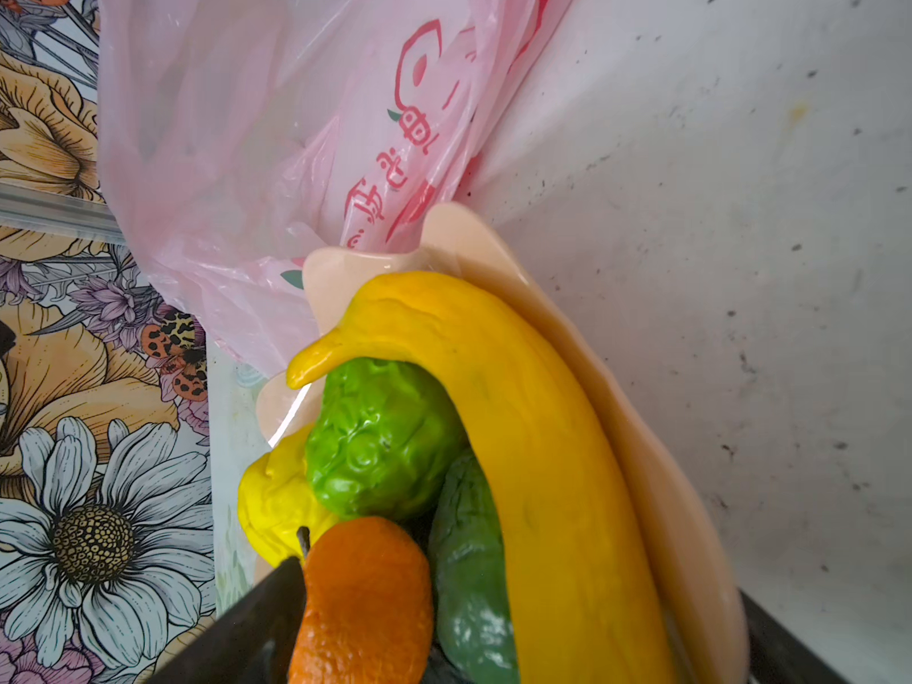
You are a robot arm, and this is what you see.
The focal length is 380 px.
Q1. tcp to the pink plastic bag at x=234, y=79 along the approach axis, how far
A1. 26.3 centimetres.

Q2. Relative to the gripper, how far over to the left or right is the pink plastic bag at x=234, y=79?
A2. Left 17.5 centimetres.

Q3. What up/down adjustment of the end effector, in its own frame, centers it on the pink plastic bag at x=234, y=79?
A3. Up 13.2 centimetres.

